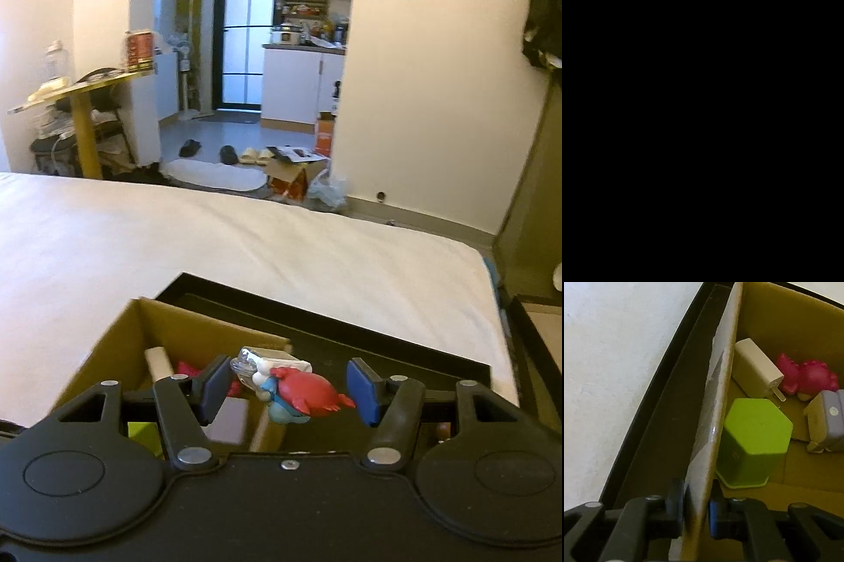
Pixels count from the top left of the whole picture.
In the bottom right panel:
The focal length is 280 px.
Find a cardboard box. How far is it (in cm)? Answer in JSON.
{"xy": [719, 379], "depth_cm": 14.3}
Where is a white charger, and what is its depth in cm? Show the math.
Location: (757, 366)
Endpoints: (740, 388), (772, 361)
Apparent span = sqrt((772 - 740)^2 + (388 - 361)^2) = 42 px
Actual span ≈ 3.4 cm
Distance = focal length * actual span / apparent span = 280 * 3.4 / 42 = 22.7 cm
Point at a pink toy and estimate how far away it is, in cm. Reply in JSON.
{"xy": [809, 377], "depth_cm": 21.5}
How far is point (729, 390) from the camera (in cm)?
23.1
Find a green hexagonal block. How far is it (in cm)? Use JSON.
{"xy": [753, 431], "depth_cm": 16.8}
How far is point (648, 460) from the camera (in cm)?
22.4
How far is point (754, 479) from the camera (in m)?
0.19
